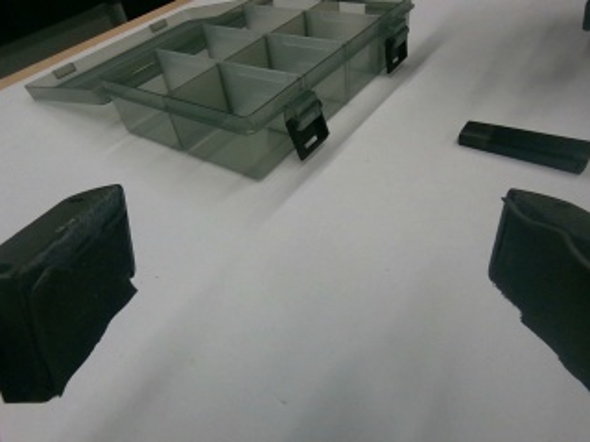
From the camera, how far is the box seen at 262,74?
About 23 cm.
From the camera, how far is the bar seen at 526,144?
About 21 cm.
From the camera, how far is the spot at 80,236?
About 8 cm.
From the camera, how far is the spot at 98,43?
About 49 cm.
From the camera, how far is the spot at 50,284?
About 7 cm.
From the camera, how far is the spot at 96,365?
About 15 cm.
